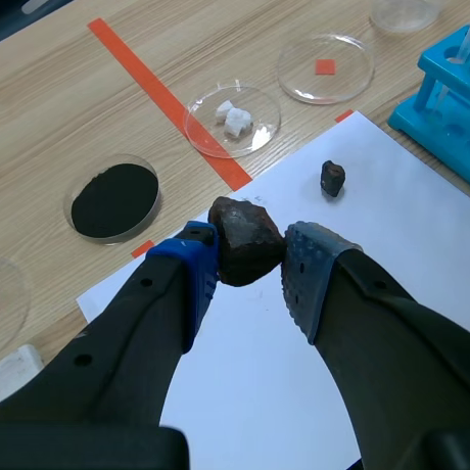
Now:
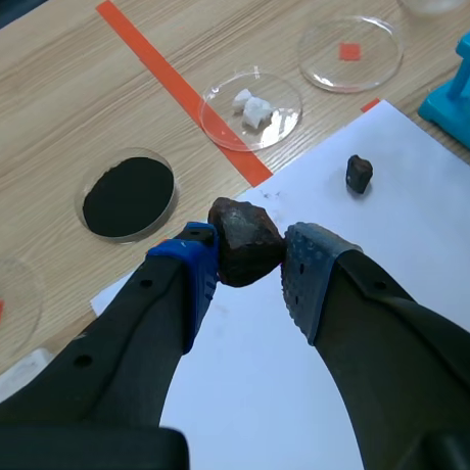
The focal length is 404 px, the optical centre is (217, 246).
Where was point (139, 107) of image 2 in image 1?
[127, 117]
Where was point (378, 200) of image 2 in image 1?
[351, 202]
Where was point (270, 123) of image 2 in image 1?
[250, 132]
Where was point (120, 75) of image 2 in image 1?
[109, 87]
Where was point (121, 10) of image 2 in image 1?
[111, 28]
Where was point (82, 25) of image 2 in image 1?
[74, 40]
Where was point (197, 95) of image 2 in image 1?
[182, 106]
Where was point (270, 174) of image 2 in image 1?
[249, 179]
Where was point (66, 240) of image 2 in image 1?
[55, 242]
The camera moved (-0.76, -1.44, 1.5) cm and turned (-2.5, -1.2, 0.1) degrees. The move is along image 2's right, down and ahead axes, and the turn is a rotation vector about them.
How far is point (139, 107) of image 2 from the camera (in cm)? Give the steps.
Same point in image 1: (127, 117)
Lens distortion: small
Corrected for the turn = (127, 117) rotated by (2.5, 1.2, -0.1) degrees = (134, 98)
Disparity in y = 98 - 107 = -9 px, too small to triangulate
Depth by eye ~ 39.0 cm
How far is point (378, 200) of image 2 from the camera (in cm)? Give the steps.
Same point in image 1: (351, 202)
Lens distortion: small
Corrected for the turn = (351, 202) rotated by (2.5, 1.2, -0.1) degrees = (361, 183)
Disparity in x = 361 - 378 = -17 px
Pixels from centre = 361 - 217 = 144 px
Depth = (focal length * move right - pixels from centre * move ahead) / disparity = (404 * (-0.76) - 144 * 1.5) / (-17) = (-307.04 - 216) / (-17) = -523.04 / (-17) = 30.8 cm
